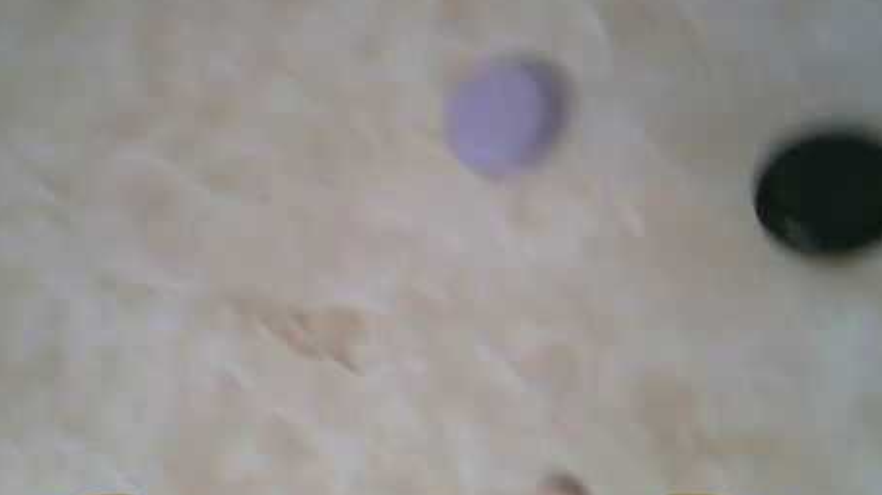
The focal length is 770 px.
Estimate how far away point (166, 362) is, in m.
0.391
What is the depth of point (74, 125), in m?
0.476
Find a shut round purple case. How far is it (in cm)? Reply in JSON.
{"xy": [506, 117], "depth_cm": 32.5}
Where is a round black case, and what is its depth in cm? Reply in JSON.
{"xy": [832, 193], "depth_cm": 26.3}
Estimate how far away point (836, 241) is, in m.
0.259
